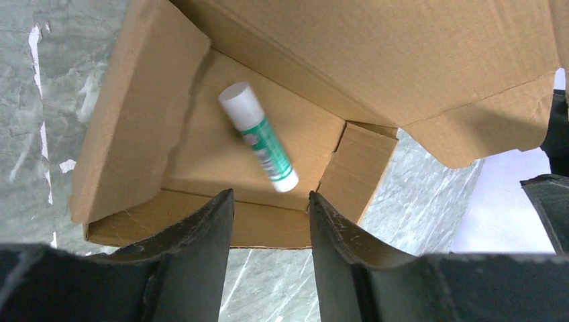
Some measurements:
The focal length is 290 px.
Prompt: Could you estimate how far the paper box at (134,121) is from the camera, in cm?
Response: approx. 11.1 centimetres

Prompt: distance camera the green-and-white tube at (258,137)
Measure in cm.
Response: approx. 18.0 centimetres

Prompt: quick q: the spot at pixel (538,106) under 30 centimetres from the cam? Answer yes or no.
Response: yes

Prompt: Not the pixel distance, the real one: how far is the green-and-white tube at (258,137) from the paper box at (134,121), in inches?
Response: approx. 3.2 inches

